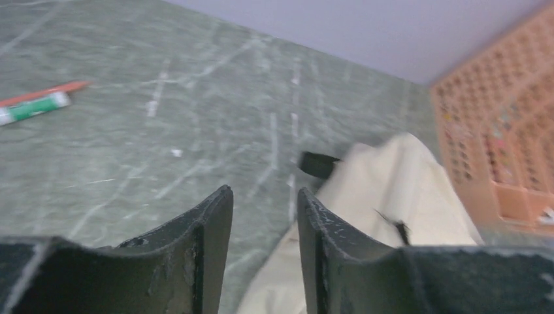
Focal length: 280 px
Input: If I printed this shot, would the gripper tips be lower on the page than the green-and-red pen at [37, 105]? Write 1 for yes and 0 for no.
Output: 1
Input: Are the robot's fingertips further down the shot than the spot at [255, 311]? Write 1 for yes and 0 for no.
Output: 0
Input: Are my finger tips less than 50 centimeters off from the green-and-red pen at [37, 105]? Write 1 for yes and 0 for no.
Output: 1
